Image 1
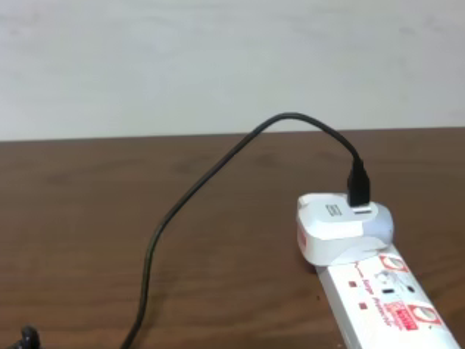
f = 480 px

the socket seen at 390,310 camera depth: 0.298 meters
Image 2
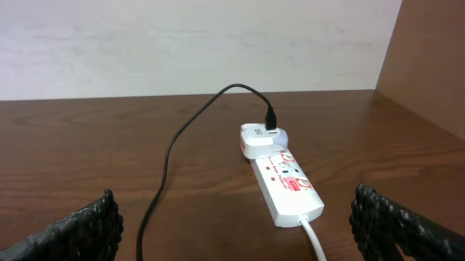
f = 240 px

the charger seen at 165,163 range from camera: 0.367 meters
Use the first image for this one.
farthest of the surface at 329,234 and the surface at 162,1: the surface at 162,1
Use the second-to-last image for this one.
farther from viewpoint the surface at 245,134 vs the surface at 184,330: the surface at 245,134
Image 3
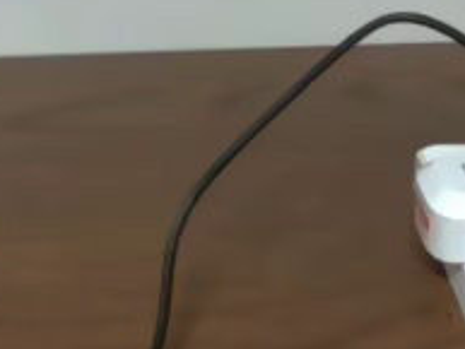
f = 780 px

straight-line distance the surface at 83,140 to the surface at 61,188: 0.054 meters
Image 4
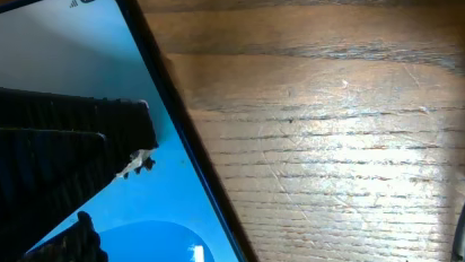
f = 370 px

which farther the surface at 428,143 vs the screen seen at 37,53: the screen seen at 37,53
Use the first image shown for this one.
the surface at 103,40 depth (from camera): 0.560 meters
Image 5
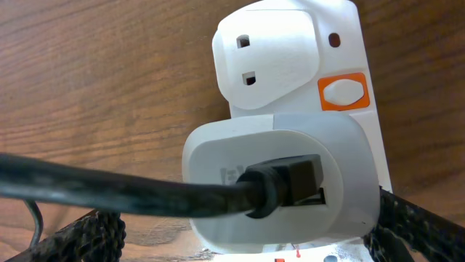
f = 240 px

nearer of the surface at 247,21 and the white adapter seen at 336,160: the white adapter seen at 336,160
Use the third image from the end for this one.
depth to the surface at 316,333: 0.344 meters
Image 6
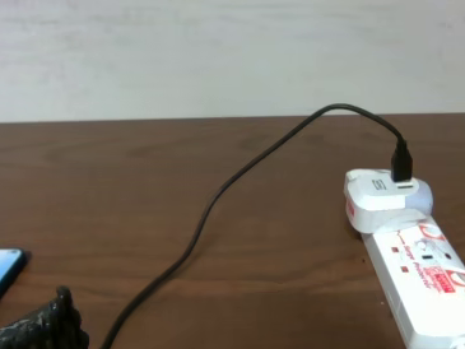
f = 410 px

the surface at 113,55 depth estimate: 0.582 meters
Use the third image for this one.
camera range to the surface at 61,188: 0.461 meters
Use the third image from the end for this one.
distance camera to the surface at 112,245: 0.158 meters
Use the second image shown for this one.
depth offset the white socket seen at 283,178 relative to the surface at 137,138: -0.116 meters
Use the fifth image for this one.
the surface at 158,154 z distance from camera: 0.159 meters
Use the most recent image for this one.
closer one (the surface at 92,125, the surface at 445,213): the surface at 445,213
